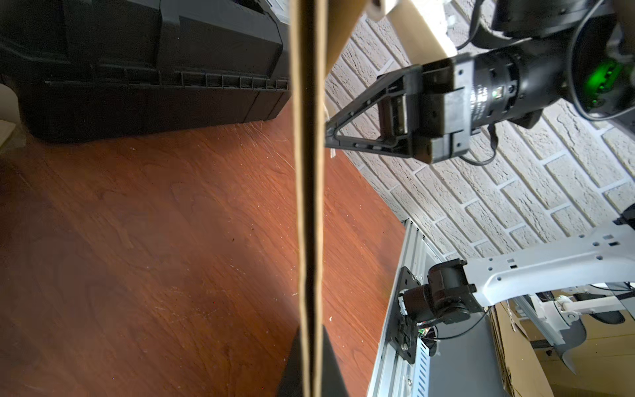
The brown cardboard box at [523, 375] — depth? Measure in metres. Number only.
0.612
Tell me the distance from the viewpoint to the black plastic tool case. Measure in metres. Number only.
0.193
